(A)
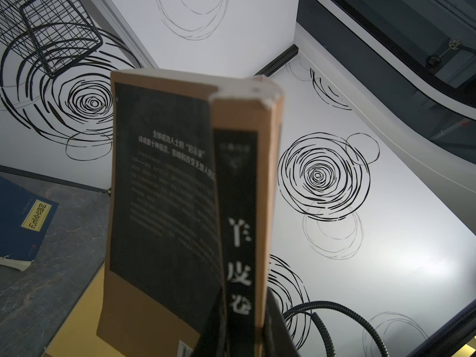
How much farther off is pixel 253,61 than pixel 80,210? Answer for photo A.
roughly 167mm
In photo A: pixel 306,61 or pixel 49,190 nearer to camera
pixel 49,190
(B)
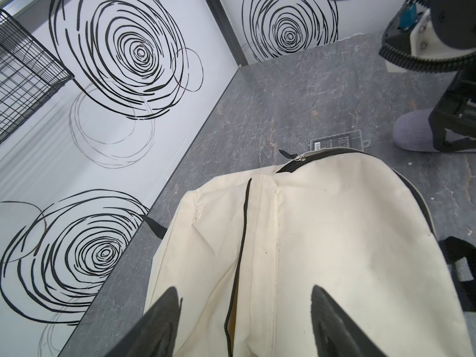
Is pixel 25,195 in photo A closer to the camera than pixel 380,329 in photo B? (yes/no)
no
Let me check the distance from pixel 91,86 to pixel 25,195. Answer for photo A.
roughly 286mm
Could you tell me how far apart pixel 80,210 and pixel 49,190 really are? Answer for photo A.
roughly 88mm
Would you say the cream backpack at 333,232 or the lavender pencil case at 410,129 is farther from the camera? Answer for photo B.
the lavender pencil case
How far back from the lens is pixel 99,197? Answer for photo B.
roughly 527mm
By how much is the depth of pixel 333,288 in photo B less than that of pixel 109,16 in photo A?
188mm
